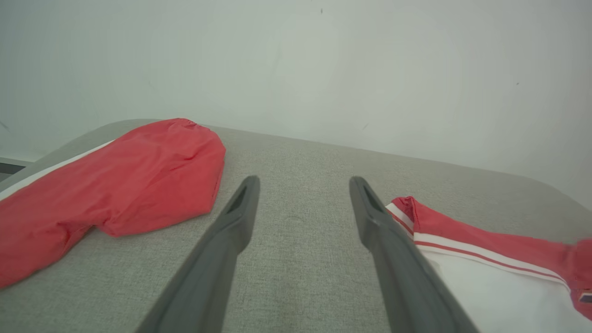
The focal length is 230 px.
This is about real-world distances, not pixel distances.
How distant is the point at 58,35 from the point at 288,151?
0.640 metres

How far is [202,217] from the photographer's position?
0.774 ft

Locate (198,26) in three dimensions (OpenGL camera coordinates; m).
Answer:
(-0.224, 0.346, -0.507)

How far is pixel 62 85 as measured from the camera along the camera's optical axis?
558 millimetres

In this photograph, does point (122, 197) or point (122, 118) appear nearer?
point (122, 197)

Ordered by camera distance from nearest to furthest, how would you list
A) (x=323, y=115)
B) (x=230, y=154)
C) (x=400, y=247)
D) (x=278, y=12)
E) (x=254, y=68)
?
1. (x=400, y=247)
2. (x=230, y=154)
3. (x=278, y=12)
4. (x=254, y=68)
5. (x=323, y=115)

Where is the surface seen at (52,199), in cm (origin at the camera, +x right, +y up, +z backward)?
(-25.2, -2.4, -22.1)

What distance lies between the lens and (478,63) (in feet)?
1.842

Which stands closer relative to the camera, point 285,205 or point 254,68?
point 285,205

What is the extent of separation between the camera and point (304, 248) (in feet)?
0.743

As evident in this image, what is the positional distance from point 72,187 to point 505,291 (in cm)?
46.0

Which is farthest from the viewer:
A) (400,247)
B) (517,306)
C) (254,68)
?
(254,68)

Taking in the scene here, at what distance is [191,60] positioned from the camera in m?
0.542

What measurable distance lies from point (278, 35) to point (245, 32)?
7.7 centimetres

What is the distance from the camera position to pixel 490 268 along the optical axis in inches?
8.76

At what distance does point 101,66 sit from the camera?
21.24 inches

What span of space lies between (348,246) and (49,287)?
259mm

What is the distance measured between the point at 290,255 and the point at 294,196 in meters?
0.085

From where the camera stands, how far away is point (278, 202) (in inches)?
10.72

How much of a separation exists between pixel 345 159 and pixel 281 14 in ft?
1.220

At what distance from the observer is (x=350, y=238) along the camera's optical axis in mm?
245

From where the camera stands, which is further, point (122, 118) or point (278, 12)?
point (122, 118)

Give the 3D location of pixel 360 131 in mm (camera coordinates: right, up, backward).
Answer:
(189, 129, -649)
